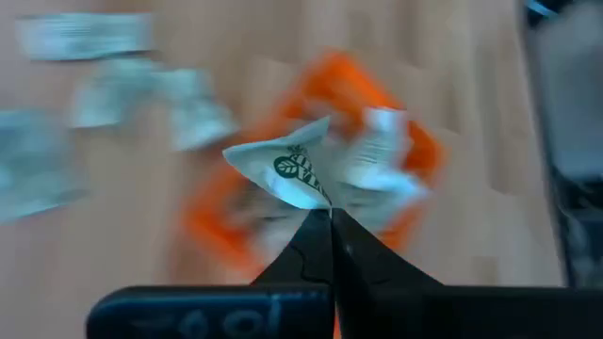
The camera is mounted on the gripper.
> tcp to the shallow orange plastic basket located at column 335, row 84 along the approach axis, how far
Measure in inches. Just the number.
6.0
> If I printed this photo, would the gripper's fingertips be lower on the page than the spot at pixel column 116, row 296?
no
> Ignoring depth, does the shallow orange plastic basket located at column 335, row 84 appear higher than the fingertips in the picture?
yes
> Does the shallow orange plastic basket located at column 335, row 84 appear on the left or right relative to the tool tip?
right
